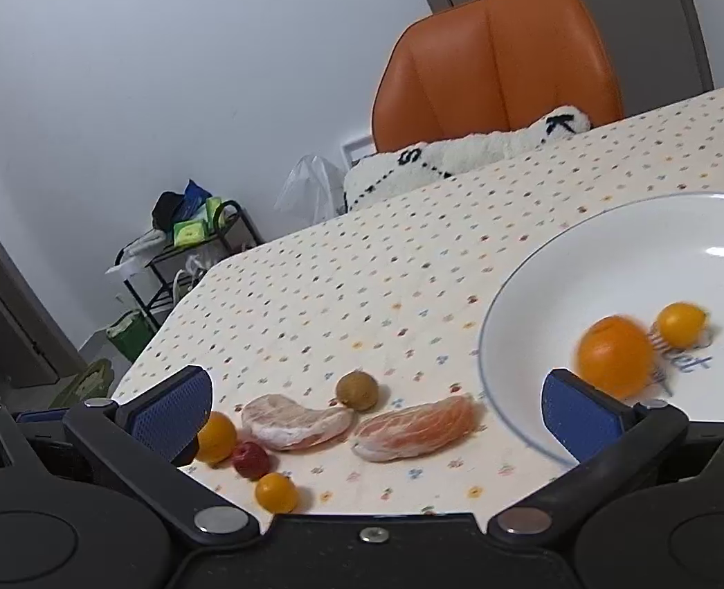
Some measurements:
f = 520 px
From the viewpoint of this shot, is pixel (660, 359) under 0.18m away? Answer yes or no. No.
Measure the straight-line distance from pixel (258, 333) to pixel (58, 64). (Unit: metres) 2.10m.
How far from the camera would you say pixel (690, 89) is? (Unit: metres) 1.44m.
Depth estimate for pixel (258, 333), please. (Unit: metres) 0.48m.
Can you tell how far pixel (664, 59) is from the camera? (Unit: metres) 1.41m.
